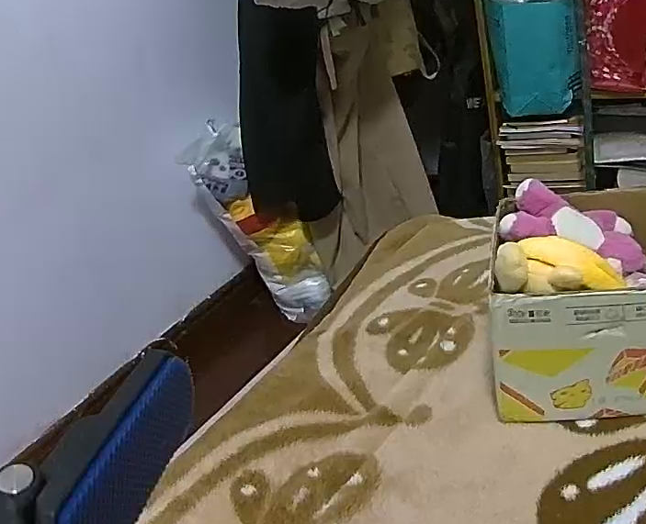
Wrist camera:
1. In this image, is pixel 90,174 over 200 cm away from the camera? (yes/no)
No.
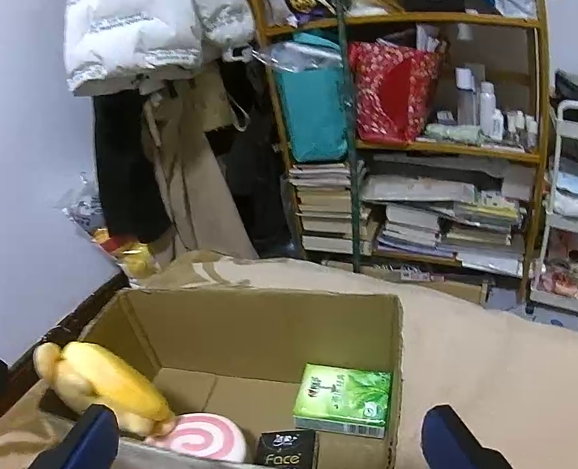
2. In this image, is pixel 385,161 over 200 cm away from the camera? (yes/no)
No.
